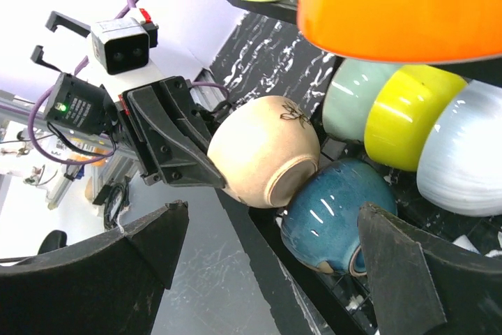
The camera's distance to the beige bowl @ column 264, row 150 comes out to 256 mm.
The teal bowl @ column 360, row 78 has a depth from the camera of 292 mm.
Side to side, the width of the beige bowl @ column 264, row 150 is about 91 mm.
